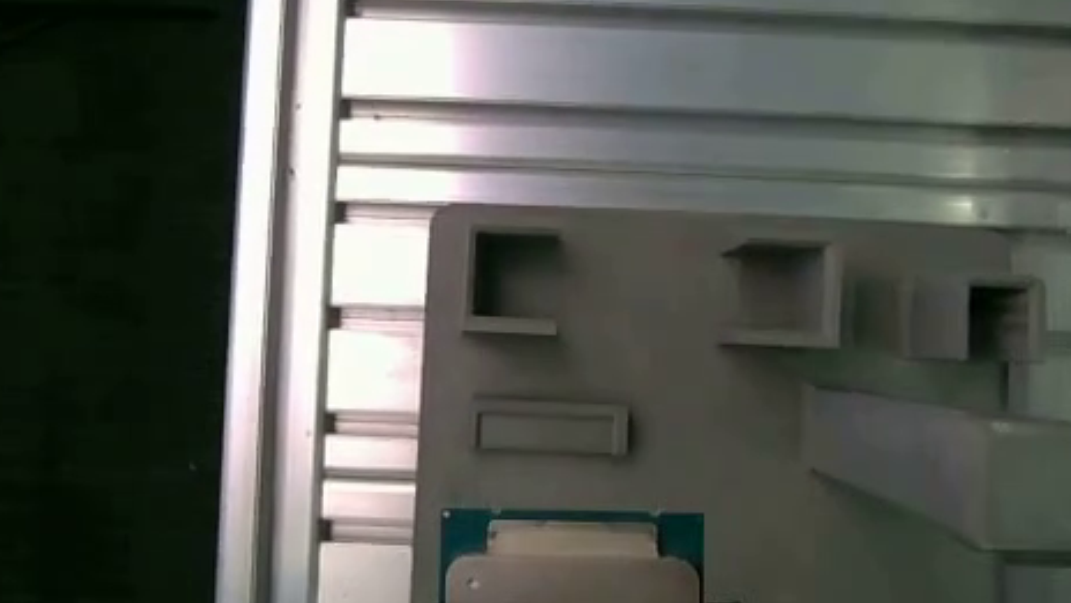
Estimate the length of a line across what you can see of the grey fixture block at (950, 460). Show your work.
Real span: about 2.8 cm
Endpoints: (940, 526), (958, 409)
Span in pixels = sqrt((958 - 940)^2 + (526 - 409)^2) = 118 px
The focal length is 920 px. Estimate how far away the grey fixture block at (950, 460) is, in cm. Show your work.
Depth = focal length * real span / span in pixels = 920 * 2.8 / 118 = 21.8 cm
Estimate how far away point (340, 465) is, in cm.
34.6
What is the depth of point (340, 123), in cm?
35.3
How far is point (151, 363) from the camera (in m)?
1.19
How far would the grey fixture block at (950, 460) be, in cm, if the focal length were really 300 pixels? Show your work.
Depth = focal length * real span / span in pixels = 300 * 2.8 / 118 = 7.1 cm
